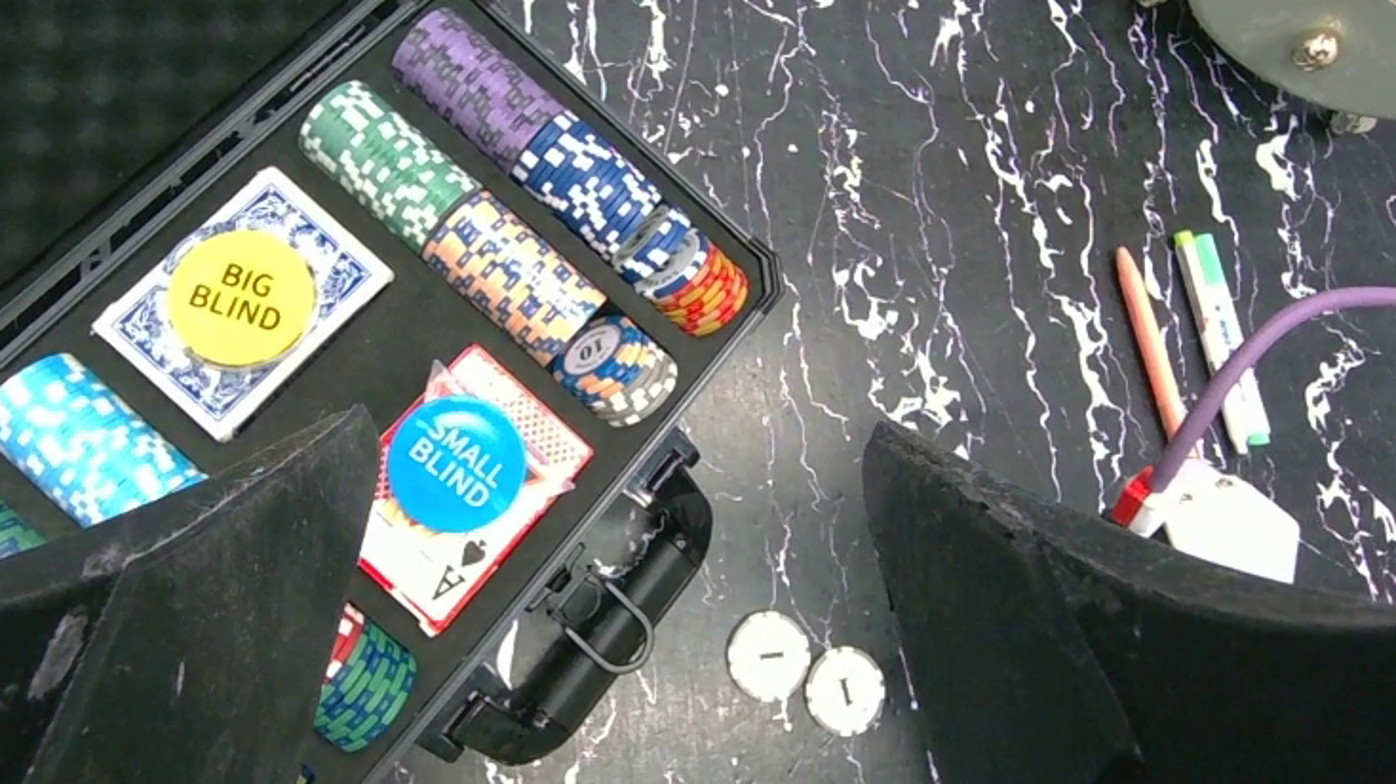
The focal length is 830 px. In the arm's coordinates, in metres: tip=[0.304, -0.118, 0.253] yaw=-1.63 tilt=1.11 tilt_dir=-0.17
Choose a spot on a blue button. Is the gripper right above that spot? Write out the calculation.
Blue button: at (459, 455)
Where the gripper would land: (523, 479)
Gap right in the image ~ -0.024 m
Gap up in the image ~ 0.009 m
Image right, in the arm's axes = (cos(yaw), sin(yaw)) = (cos(-1.63), sin(-1.63)) = (-0.059, -0.998)
Image up, in the arm's axes = (-sin(yaw), cos(yaw)) = (0.998, -0.059)
Move = gap right * image right + gap up * image up = -0.024 * (-0.059, -0.998) + 0.009 * (0.998, -0.059) = (0.010, 0.023) m
Goal = tip + move = (0.304, -0.118) + (0.010, 0.023) = (0.314, -0.095) m
Length of the move = sqrt(0.010**2 + 0.023**2) = 0.025 m
Lined up (within 0.02 m)? 0.025 >= 0.02, so no
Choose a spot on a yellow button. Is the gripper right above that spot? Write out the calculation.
Yellow button: at (240, 280)
Where the gripper would land: (523, 479)
Gap right in the image ~ -0.104 m
Gap up in the image ~ 0.071 m
Image right, in the arm's axes = (cos(yaw), sin(yaw)) = (cos(-1.63), sin(-1.63)) = (-0.059, -0.998)
Image up, in the arm's axes = (-sin(yaw), cos(yaw)) = (0.998, -0.059)
Move = gap right * image right + gap up * image up = -0.104 * (-0.059, -0.998) + 0.071 * (0.998, -0.059) = (0.077, 0.100) m
Goal = tip + move = (0.304, -0.118) + (0.077, 0.100) = (0.381, -0.018) m
Length of the move = sqrt(0.077**2 + 0.100**2) = 0.126 m
Lined up (within 0.02 m)? 0.126 >= 0.02, so no
